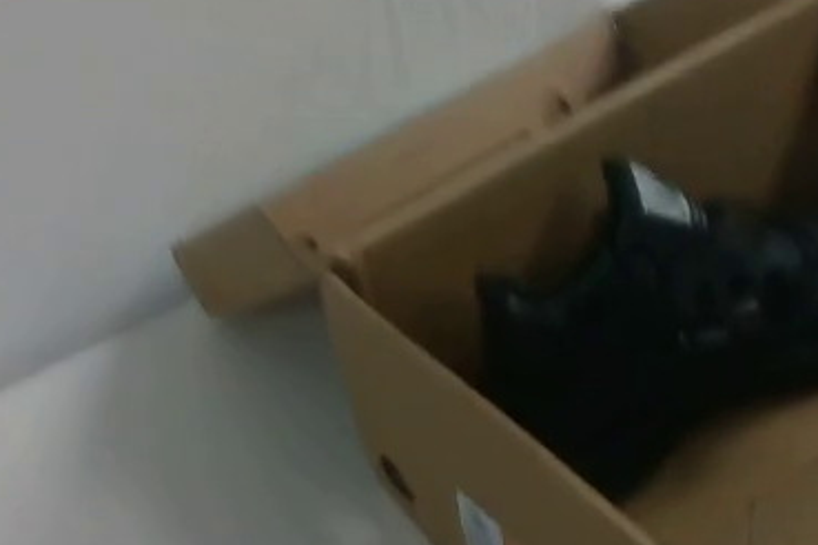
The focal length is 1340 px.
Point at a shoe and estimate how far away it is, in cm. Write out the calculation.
Pixel: (712, 306)
Edge pixels: (643, 166), (762, 396)
Size in the image = √((762 − 643)² + (396 − 166)²) = 259 px
True size ≈ 12.5 cm
Distance from the camera = focal length × true size / size in the image = 1340 × 12.5 / 259 = 64.7 cm
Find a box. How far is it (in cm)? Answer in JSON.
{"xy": [757, 78], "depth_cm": 67.3}
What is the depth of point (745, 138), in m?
0.69
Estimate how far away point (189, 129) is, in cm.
73.9
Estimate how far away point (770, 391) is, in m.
0.64
